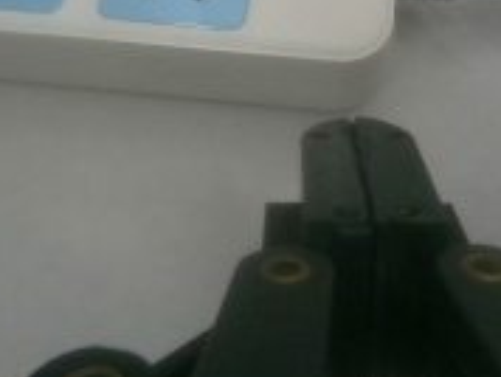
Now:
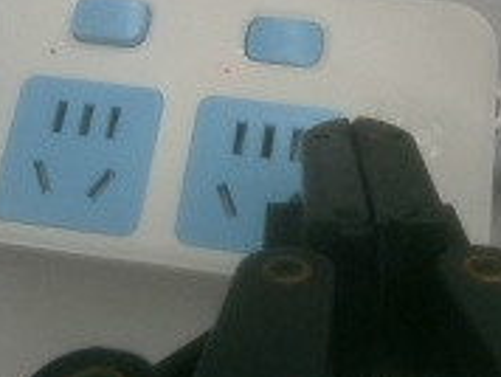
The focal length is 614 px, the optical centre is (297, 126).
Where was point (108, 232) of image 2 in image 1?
[33, 11]
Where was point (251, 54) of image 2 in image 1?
out of view
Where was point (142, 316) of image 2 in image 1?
[69, 131]
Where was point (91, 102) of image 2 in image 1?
out of view
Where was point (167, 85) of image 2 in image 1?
out of view
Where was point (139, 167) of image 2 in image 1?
out of view
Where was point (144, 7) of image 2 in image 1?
out of view
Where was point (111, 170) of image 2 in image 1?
out of view
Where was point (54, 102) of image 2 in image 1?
out of view
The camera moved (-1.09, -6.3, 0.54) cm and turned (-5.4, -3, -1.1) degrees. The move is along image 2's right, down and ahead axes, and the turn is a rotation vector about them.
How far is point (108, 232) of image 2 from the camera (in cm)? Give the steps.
Match in image 1: (33, 11)
Lens distortion: small
With the camera's turn undone = (33, 11) rotated by (5.4, 3, 1.1) degrees = (68, -52)
Disparity in y = -52 - 232 = -284 px
Pixels from centre = -52 - 126 = -178 px
Depth = (focal length * move down - pixels from centre * move ahead) / disparity = (614 * (-6.3) - (-178) * 0.54) / (-284) = (-3868.2 - (-96.12)) / (-284) = -3772.08 / (-284) = 13.3 cm
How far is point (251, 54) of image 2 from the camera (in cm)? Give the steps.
Match in image 1: out of view, so can't triangulate
Estimated depth ≈ 14.3 cm
